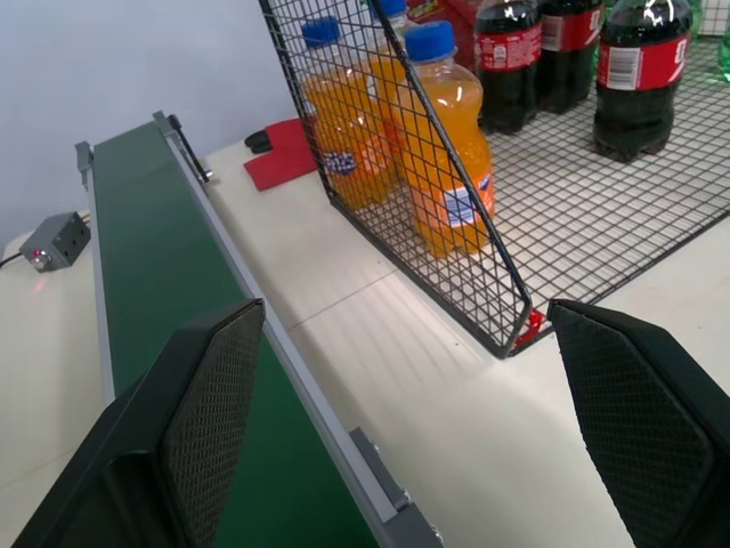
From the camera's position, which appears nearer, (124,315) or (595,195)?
(124,315)

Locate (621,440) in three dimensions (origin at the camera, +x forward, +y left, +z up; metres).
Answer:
(0.076, -0.044, -0.028)

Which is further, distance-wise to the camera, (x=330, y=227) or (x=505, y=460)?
(x=330, y=227)

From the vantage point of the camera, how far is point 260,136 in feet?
1.93

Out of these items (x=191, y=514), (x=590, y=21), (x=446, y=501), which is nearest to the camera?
(x=191, y=514)

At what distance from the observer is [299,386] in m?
0.20

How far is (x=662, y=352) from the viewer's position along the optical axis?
0.07 metres

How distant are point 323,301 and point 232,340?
261 mm

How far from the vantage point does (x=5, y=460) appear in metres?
0.31

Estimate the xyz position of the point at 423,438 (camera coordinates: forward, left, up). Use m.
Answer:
(0.245, -0.032, -0.089)

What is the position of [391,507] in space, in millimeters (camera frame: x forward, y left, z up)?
(152, -9, -79)

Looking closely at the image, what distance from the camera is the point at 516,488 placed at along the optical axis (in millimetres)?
214

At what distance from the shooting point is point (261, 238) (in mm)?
429

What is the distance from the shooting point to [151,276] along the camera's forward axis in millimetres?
288

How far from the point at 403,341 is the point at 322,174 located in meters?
0.20

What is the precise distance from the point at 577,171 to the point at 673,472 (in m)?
0.38

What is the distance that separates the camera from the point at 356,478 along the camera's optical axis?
16.0 cm

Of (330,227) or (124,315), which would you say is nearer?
(124,315)

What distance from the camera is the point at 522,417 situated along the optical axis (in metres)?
0.24

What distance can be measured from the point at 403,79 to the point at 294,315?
0.18m

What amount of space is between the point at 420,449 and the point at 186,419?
199 mm

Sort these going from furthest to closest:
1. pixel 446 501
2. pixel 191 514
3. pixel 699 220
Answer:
pixel 699 220 > pixel 446 501 > pixel 191 514

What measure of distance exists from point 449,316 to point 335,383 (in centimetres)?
8.8
